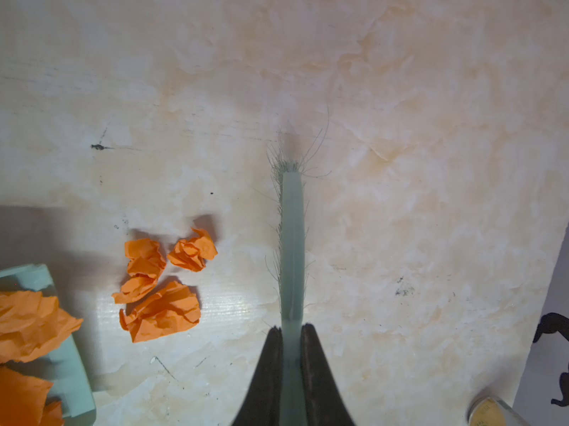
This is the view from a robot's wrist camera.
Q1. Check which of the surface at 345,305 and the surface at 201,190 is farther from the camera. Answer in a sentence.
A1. Given the surface at 345,305 and the surface at 201,190, the farther one from the lens is the surface at 345,305.

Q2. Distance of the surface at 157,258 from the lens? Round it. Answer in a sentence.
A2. In this image, the depth of the surface at 157,258 is roughly 20 cm.

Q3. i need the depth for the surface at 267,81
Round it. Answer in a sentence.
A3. The range from the camera to the surface at 267,81 is 20 cm.

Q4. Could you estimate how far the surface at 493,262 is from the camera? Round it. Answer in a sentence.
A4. The surface at 493,262 appears at a camera distance of 31 cm.

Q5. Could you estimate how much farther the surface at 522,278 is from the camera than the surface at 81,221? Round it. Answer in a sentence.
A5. Along the optical axis, the surface at 522,278 is offset behind the surface at 81,221 by 14 cm.

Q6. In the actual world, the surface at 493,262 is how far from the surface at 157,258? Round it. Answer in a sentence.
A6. As the crow flies, the surface at 493,262 to the surface at 157,258 is 39 cm.

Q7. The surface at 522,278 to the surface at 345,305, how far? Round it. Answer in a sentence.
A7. In the real scene, the surface at 522,278 and the surface at 345,305 are separated by 27 cm, point to point.

